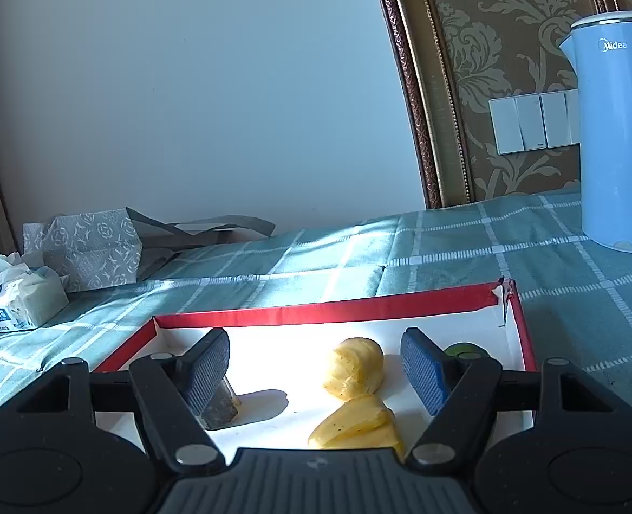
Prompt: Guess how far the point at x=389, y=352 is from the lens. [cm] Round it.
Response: 28 centimetres

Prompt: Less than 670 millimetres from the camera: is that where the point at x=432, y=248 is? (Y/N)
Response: Y

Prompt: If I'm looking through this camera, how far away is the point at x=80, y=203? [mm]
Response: 939 millimetres

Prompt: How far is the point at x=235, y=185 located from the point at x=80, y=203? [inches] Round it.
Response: 19 inches

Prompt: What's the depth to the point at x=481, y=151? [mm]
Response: 590 millimetres

